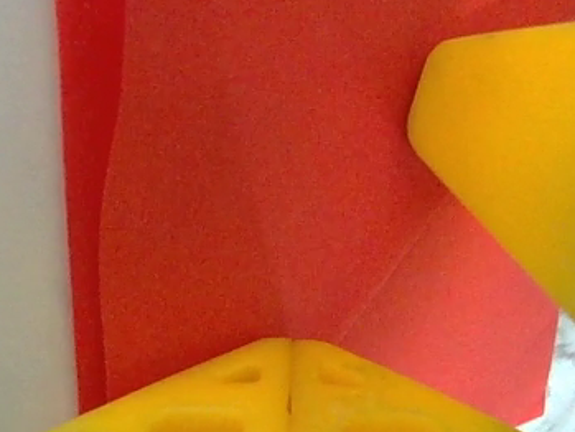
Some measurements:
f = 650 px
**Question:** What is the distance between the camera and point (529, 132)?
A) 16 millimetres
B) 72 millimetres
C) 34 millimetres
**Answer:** B

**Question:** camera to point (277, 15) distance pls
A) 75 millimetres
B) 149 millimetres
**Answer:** A

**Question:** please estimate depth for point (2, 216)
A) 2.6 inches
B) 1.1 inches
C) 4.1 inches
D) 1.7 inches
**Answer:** A

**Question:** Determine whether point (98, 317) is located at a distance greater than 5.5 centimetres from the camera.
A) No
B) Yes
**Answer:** B

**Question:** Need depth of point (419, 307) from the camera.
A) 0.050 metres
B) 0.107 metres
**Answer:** B

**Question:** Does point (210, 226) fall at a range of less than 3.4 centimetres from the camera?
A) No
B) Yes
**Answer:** A

